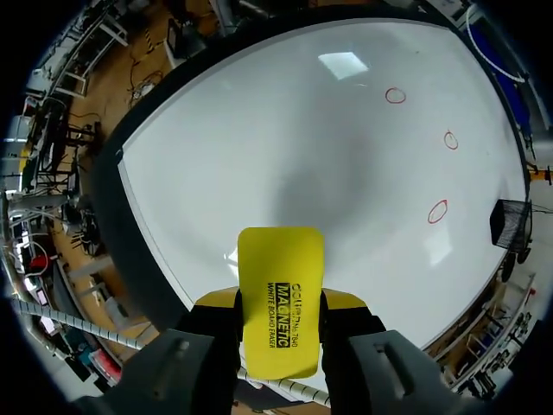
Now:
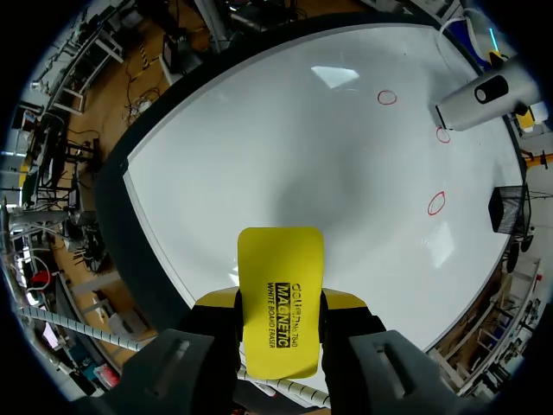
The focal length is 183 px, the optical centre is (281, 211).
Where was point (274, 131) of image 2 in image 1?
[276, 122]
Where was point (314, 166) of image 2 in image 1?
[317, 161]
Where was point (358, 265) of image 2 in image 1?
[354, 267]
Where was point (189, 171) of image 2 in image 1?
[185, 160]
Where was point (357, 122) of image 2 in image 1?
[364, 118]
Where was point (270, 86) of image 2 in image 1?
[276, 74]
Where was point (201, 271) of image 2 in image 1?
[194, 263]
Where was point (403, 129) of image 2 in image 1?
[411, 130]
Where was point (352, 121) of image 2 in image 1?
[359, 117]
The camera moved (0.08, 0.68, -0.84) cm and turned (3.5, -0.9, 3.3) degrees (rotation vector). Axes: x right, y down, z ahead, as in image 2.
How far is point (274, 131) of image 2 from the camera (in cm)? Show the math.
Match in image 1: (276, 122)
Lens distortion: too large to triangulate
Depth ~ 19.2 cm
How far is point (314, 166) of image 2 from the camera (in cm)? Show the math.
Match in image 1: (317, 161)
Lens distortion: small
Corrected for the turn = (317, 161) rotated by (-3.5, 0.9, -3.3) degrees = (317, 171)
Parallax in y = 171 - 166 = 5 px, too small to triangulate
Depth ~ 19.1 cm
